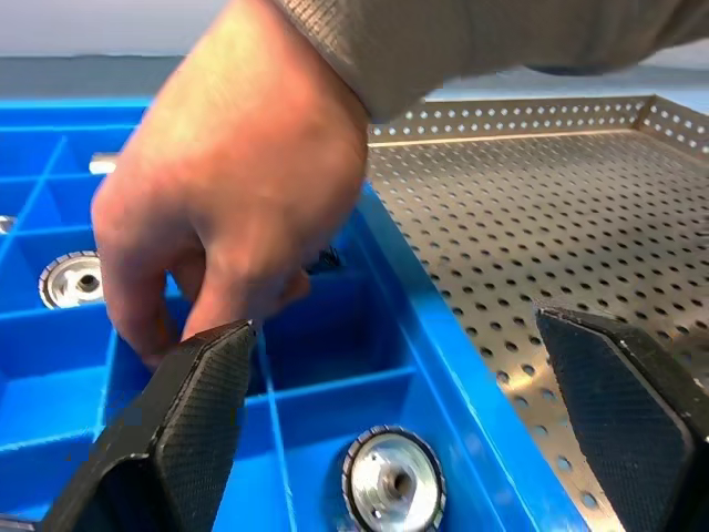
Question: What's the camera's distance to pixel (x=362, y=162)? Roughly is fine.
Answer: 5 in

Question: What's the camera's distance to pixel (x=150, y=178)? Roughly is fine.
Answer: 5 in

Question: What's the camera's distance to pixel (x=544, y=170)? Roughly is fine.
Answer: 17 in

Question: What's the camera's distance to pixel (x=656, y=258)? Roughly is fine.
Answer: 13 in

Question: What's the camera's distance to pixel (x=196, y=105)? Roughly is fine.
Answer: 4 in

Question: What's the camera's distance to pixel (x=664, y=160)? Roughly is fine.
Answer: 19 in

